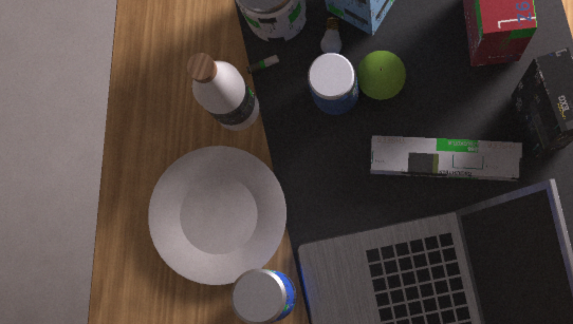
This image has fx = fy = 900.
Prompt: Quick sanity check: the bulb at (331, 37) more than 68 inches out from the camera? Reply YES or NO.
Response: NO.

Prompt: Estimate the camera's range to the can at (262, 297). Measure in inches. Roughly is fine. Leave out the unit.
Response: 41

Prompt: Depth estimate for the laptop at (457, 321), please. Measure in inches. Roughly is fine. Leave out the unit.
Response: 44

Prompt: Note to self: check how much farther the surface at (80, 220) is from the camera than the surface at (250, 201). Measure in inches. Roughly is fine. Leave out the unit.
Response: 30

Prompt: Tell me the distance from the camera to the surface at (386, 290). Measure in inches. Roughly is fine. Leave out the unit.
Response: 45

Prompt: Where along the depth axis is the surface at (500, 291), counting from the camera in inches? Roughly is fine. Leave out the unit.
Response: 42

